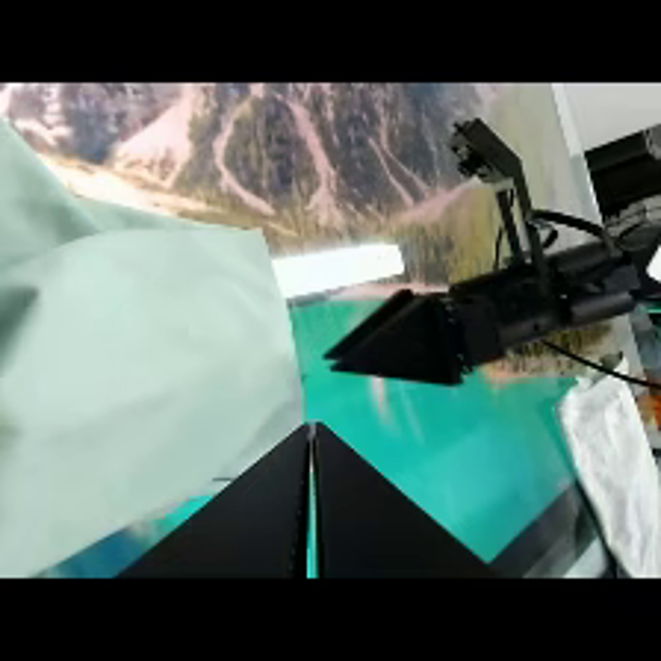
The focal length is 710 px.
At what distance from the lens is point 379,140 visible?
747mm

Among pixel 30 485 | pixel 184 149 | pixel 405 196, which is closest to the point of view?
pixel 30 485

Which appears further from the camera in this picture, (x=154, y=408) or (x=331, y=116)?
(x=331, y=116)

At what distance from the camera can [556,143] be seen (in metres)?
1.114

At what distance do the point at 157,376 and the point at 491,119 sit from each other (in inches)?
27.88

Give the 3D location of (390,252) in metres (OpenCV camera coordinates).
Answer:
(0.084, -0.092, 0.720)

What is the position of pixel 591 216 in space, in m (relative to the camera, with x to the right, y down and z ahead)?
(0.469, -0.208, 1.171)

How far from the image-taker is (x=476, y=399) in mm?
783

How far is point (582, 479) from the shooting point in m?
0.907

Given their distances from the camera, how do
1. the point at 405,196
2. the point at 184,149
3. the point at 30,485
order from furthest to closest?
1. the point at 405,196
2. the point at 184,149
3. the point at 30,485

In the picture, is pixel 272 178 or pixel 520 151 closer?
pixel 272 178

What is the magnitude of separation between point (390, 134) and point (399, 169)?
0.040 m

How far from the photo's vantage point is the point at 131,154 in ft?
1.657

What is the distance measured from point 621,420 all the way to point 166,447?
740mm

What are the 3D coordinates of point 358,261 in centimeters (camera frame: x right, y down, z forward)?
(4.8, -7.8, 67.8)

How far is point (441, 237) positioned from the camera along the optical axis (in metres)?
0.800

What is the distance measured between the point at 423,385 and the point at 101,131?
0.390 meters

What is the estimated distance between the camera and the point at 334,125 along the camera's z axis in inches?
27.36

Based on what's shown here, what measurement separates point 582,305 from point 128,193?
327mm

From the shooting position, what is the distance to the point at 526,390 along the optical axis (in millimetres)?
872

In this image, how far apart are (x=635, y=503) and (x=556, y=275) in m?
0.594

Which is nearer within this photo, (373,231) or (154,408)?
(154,408)

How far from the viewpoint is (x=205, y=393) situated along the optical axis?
46.0cm
